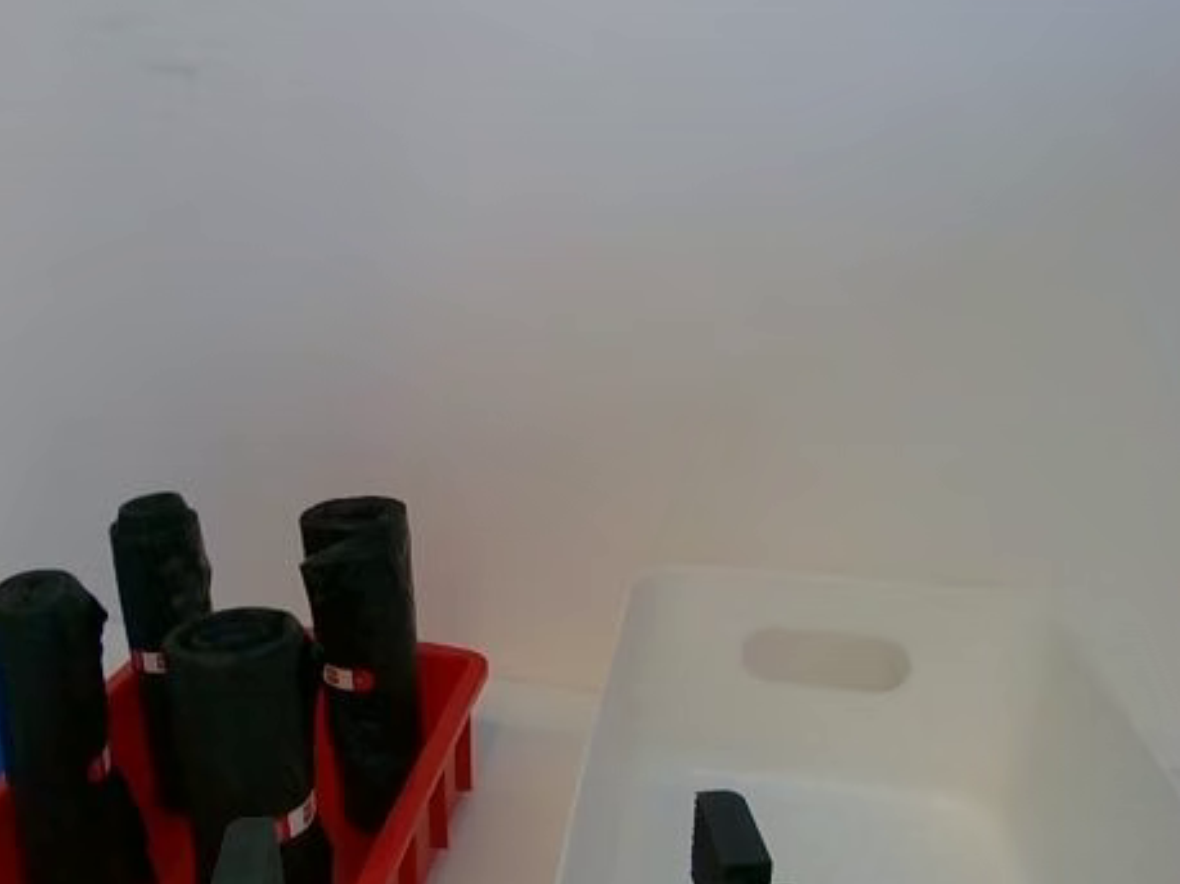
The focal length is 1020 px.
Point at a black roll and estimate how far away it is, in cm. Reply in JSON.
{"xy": [83, 841], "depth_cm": 39.5}
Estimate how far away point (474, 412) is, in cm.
57.2
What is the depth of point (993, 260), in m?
0.47
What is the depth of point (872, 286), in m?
0.49
